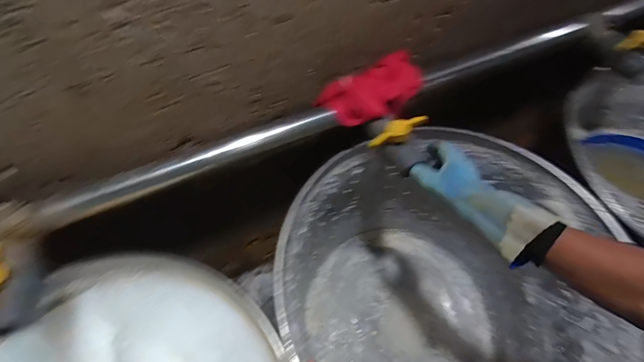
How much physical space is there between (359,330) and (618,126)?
1.324m

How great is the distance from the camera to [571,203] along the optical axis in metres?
0.811

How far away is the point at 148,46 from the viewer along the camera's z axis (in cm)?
53.1

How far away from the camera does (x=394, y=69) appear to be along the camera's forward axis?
0.756 metres

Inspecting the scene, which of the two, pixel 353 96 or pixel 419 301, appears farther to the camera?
pixel 419 301

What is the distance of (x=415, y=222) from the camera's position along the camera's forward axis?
1.363 m

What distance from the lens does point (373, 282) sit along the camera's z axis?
1.401 meters

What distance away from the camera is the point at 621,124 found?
4.111 ft

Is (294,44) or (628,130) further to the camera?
(628,130)

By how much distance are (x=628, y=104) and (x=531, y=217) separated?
1138 millimetres

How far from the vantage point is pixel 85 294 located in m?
0.661

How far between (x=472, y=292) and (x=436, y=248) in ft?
0.746

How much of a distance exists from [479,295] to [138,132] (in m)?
1.384

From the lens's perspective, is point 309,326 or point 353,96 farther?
point 309,326

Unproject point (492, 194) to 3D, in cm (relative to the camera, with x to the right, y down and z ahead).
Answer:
(29.3, 2.3, 54.8)

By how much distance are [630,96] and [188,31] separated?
58.29 inches

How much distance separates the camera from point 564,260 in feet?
1.457

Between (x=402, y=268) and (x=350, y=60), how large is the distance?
1.010 m

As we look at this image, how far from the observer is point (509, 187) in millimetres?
948

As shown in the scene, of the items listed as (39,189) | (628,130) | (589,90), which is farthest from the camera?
(628,130)

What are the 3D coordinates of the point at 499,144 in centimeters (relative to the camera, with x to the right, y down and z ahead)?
(48.2, -10.0, 86.5)

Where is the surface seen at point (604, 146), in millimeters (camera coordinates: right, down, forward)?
(1085, -131, 1222)

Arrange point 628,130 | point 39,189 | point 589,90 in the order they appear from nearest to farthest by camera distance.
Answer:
point 39,189 < point 589,90 < point 628,130
